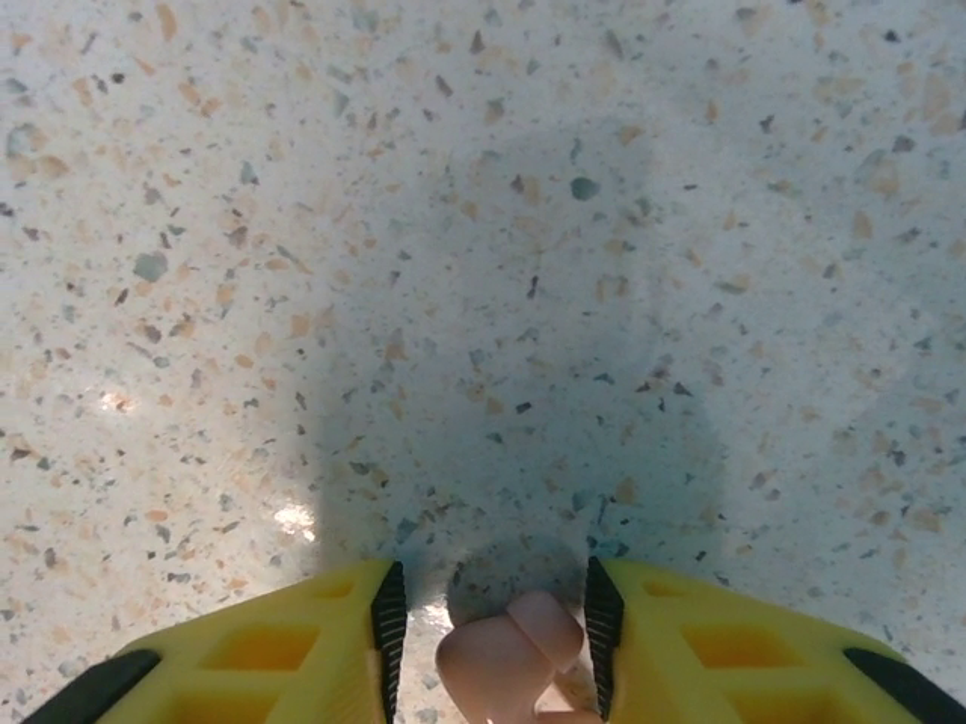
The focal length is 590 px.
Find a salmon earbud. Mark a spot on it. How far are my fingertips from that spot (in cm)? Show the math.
Where the fingertips would meet: at (494, 587), depth ≈ 9.3 cm
Salmon earbud: at (504, 656), depth ≈ 8.4 cm
Forward = object depth - fingertip depth = 8.4 - 9.3 = -0.9 cm
Right of the fingertips ≈ 0.1 cm
Down from the fingertips ≈ 0.7 cm
Distance = √(forward² + right² + down²) = √((-0.9)² + 0.1² + 0.7²) = 1.1 cm
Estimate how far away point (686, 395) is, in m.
0.084
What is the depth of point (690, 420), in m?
0.085
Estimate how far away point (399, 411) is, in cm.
8.8
